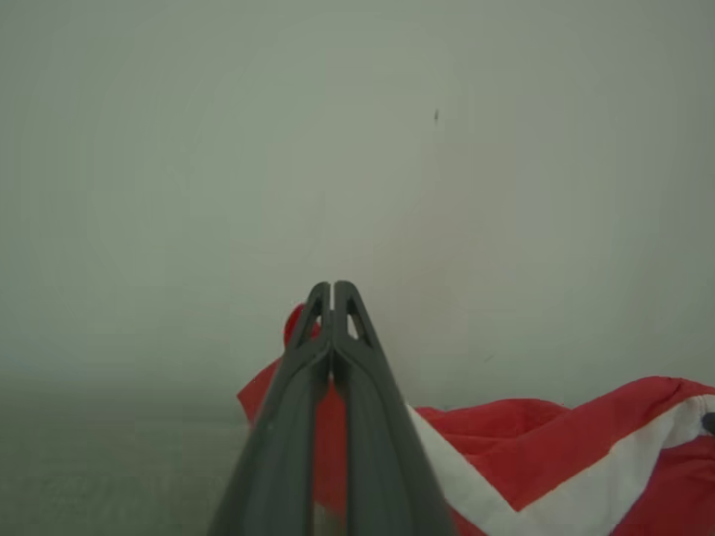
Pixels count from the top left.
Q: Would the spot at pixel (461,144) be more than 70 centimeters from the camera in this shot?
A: no
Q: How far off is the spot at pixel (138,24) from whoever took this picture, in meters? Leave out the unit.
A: 0.233
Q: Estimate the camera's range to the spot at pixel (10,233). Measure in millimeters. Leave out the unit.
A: 249
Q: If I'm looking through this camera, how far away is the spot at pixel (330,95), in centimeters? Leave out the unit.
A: 29.3
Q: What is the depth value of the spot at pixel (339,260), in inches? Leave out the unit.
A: 13.8
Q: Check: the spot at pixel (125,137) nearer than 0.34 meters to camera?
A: yes
